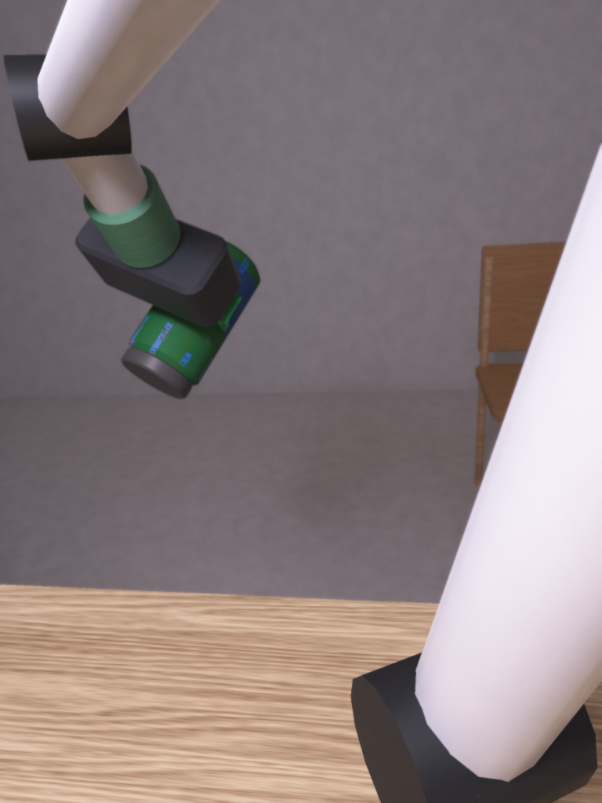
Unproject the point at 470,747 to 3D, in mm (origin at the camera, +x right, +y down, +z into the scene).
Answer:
(47, 96, 161)

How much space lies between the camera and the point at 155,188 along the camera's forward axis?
1.341 feet

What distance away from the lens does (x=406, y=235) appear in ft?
8.93

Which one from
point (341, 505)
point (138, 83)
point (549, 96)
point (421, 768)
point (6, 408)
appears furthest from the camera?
point (6, 408)

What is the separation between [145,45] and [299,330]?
2766mm

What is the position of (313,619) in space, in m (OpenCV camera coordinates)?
(0.008, 0.153, 0.407)

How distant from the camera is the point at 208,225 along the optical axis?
9.279ft

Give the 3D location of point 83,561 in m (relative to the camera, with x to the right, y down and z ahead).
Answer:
(-0.703, 0.516, 1.882)

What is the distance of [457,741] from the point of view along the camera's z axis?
0.16 metres

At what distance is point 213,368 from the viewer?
10.241ft

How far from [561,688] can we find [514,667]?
0.01m

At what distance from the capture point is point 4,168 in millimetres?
2859

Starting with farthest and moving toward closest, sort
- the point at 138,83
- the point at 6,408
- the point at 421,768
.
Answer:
the point at 6,408 > the point at 138,83 > the point at 421,768

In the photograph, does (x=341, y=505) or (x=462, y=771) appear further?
(x=341, y=505)

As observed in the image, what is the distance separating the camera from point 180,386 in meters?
0.54

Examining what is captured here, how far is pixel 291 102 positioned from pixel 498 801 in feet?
9.18

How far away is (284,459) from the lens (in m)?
2.42

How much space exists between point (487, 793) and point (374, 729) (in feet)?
0.13

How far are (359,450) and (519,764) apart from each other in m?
2.29

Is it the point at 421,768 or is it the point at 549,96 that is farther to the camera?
the point at 549,96

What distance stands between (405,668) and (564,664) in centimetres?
7.8

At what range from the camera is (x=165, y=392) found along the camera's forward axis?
58.2 cm
